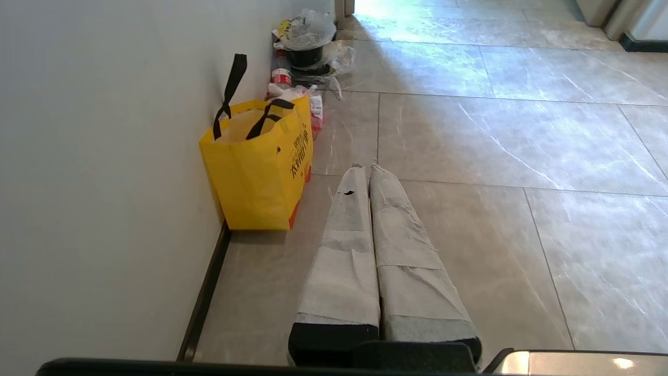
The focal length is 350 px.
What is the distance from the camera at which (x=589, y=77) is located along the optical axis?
1.307 meters

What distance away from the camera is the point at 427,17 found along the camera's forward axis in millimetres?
1634

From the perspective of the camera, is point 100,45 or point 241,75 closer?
point 100,45

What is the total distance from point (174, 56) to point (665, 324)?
109.2cm

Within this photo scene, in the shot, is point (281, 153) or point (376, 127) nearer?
point (281, 153)

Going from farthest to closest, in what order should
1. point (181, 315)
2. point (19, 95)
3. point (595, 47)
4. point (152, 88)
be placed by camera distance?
point (595, 47) > point (181, 315) > point (152, 88) > point (19, 95)

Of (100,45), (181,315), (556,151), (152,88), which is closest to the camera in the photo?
(100,45)

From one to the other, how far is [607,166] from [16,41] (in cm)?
129.1

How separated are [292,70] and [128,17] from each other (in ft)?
2.561

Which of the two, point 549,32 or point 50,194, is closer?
point 50,194

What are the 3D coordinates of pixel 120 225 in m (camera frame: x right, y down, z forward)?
(-0.296, 0.052, 0.475)

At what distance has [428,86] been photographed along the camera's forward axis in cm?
127.3

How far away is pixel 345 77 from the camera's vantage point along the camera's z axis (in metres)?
1.318

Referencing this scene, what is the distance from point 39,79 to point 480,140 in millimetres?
1053

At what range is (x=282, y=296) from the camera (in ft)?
2.504

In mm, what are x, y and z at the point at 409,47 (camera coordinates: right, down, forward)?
(311, -584, 1455)

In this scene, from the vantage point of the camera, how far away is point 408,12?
1.669m

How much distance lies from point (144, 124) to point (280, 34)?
0.767 meters

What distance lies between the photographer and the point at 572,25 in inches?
61.80

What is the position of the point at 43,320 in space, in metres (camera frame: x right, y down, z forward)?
(-0.312, 0.142, 0.366)

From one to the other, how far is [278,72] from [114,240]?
2.779 feet

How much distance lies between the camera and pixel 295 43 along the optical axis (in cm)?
111.5

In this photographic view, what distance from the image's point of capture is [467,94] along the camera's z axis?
124.1 centimetres
